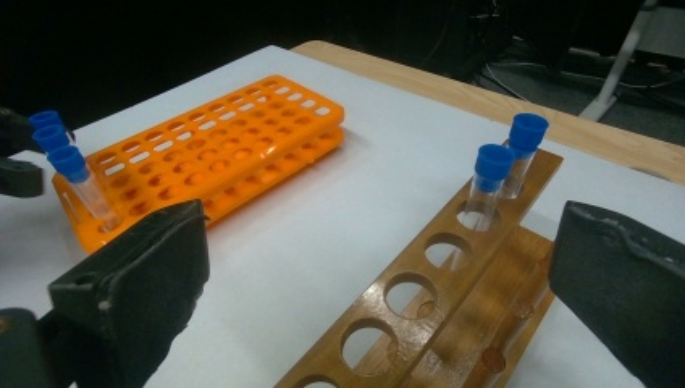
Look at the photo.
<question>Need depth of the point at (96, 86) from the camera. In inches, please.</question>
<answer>32.7in</answer>
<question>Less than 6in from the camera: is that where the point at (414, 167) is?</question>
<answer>No</answer>
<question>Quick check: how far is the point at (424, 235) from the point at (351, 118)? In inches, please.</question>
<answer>10.5in</answer>
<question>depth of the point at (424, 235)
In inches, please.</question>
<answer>7.0in</answer>
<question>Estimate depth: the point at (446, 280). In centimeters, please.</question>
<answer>15.8cm</answer>
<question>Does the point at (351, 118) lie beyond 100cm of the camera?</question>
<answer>No</answer>
